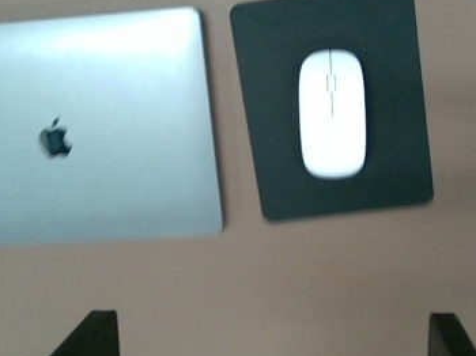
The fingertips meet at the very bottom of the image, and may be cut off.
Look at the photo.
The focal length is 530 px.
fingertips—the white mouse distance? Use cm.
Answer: The fingertips are 32.5 cm from the white mouse.
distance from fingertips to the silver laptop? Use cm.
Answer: 41.1 cm from the fingertips.
